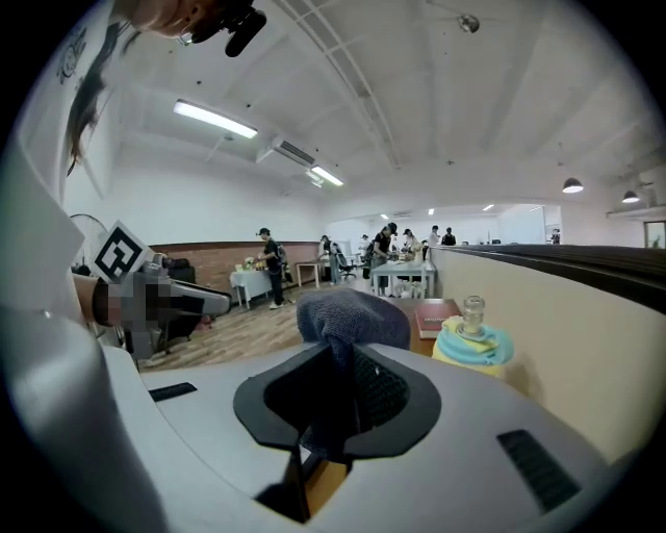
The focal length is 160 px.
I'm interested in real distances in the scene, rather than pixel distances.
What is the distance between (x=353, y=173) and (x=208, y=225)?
3.989 meters

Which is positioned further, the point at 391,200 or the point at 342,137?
the point at 391,200

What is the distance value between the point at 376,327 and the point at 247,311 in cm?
341.9

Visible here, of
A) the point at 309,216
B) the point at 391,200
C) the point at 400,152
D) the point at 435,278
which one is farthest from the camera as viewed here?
the point at 309,216

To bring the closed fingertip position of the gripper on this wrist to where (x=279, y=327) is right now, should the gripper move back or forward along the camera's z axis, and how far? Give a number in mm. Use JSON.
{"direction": "forward", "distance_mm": 2065}

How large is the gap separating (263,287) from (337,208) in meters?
3.511

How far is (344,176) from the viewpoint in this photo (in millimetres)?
4481

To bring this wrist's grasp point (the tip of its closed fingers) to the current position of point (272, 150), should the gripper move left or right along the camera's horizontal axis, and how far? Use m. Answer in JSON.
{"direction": "left", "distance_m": 1.211}

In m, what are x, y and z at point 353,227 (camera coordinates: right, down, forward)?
(0.439, -1.342, 5.497)

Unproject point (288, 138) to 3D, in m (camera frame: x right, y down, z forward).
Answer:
(-0.985, -2.378, 2.408)

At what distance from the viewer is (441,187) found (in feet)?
11.506

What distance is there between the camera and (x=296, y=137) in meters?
2.627

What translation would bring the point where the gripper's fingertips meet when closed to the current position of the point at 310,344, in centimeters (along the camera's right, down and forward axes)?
(-1.3, 0.0, -1.0)

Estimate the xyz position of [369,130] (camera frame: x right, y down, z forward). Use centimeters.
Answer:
(56.4, -263.0, 248.9)

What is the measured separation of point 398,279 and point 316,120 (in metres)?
3.633

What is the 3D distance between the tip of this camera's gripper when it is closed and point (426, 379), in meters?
0.068

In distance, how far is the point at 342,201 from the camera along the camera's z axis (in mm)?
5076

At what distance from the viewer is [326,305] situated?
0.368 feet

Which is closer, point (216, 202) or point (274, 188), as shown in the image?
point (216, 202)

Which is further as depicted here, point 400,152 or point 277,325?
point 400,152

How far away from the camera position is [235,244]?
3066mm

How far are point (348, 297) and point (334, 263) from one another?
4634 millimetres

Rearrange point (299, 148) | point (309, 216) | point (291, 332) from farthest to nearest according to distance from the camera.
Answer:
1. point (309, 216)
2. point (299, 148)
3. point (291, 332)

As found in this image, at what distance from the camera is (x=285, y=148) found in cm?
221.7

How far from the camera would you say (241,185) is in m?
3.035

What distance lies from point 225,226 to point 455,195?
217.89 inches

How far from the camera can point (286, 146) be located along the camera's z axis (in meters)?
2.212
